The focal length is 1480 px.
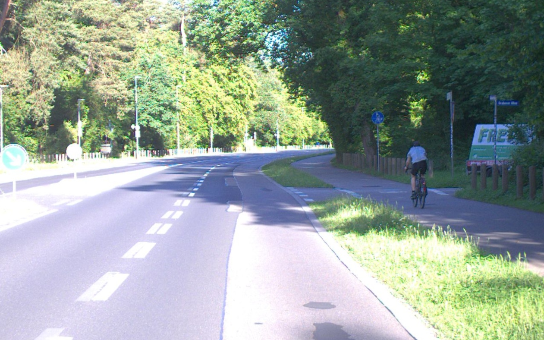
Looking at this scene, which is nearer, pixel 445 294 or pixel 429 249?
pixel 445 294

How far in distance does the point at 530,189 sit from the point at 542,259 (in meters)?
18.0

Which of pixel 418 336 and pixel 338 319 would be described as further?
pixel 338 319

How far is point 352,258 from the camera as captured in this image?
20.9 m

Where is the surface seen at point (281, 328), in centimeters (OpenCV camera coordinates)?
(8, 133, 1249)

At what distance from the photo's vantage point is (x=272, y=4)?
75.9 meters

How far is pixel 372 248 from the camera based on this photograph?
71.6 ft

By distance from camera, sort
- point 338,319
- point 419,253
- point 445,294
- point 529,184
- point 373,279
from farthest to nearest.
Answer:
point 529,184, point 419,253, point 373,279, point 445,294, point 338,319

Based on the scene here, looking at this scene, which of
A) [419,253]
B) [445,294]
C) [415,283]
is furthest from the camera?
[419,253]

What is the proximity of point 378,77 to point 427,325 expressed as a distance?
208ft

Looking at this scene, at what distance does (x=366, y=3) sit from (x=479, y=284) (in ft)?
195

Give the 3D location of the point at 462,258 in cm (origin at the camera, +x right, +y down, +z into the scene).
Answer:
(238, 110, 1860)

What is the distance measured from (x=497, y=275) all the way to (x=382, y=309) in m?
2.78

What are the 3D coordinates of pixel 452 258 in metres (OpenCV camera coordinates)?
(2.26, 1.11, 18.65)

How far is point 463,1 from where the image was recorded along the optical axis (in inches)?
2537

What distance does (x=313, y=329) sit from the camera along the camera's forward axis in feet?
41.8

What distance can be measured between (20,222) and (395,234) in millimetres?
7860

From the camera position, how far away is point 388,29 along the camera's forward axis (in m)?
63.5

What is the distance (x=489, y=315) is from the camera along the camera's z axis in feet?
42.5

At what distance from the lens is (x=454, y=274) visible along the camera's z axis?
17.3 meters

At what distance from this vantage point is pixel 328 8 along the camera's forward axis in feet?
252

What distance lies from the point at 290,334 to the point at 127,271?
6.42 m

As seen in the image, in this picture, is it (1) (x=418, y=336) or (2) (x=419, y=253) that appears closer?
(1) (x=418, y=336)
